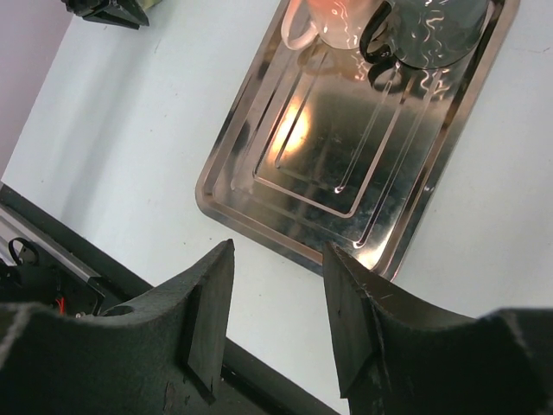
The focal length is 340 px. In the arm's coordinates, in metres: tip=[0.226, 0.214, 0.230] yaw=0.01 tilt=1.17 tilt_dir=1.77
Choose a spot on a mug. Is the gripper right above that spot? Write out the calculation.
Mug: pixel (430, 32)
Spot straight below the gripper: (365, 274)
Error right in the picture: about 0.082 m
Error up in the picture: about 0.206 m
Picture right, in the arm's axes = (cos(yaw), sin(yaw)) = (cos(0.01), sin(0.01)) = (1.000, 0.010)
Picture up, in the arm's axes = (-sin(yaw), cos(yaw)) = (-0.010, 1.000)
Move = error right * picture right + error up * picture up = 0.082 * (1.000, 0.010) + 0.206 * (-0.010, 1.000) = (0.080, 0.207) m
Target = tip + move = (0.226, 0.214) + (0.080, 0.207) = (0.306, 0.421) m
Distance to move = sqrt(0.080^2 + 0.207^2) = 0.222 m
Lined up (within 0.02 m)? 0.222 >= 0.02, so no
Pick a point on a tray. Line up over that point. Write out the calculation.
Tray: pixel (334, 144)
Spot straight below the gripper: (365, 274)
Error right in the picture: about -0.024 m
Error up in the picture: about 0.140 m
Picture right, in the arm's axes = (cos(yaw), sin(yaw)) = (cos(0.01), sin(0.01)) = (1.000, 0.010)
Picture up, in the arm's axes = (-sin(yaw), cos(yaw)) = (-0.010, 1.000)
Move = error right * picture right + error up * picture up = -0.024 * (1.000, 0.010) + 0.140 * (-0.010, 1.000) = (-0.025, 0.140) m
Target = tip + move = (0.226, 0.214) + (-0.025, 0.140) = (0.201, 0.354) m
Distance to move = sqrt((-0.025)^2 + 0.140^2) = 0.142 m
Lined up before the move (within 0.02 m)? 0.142 >= 0.02, so no
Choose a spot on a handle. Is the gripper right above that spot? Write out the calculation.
Handle: pixel (304, 41)
Spot straight below the gripper: (365, 274)
Error right in the picture: about -0.048 m
Error up in the picture: about 0.267 m
Picture right, in the arm's axes = (cos(yaw), sin(yaw)) = (cos(0.01), sin(0.01)) = (1.000, 0.010)
Picture up, in the arm's axes = (-sin(yaw), cos(yaw)) = (-0.010, 1.000)
Move = error right * picture right + error up * picture up = -0.048 * (1.000, 0.010) + 0.267 * (-0.010, 1.000) = (-0.051, 0.267) m
Target = tip + move = (0.226, 0.214) + (-0.051, 0.267) = (0.175, 0.481) m
Distance to move = sqrt((-0.051)^2 + 0.267^2) = 0.272 m
Lined up (within 0.02 m)? 0.272 >= 0.02, so no
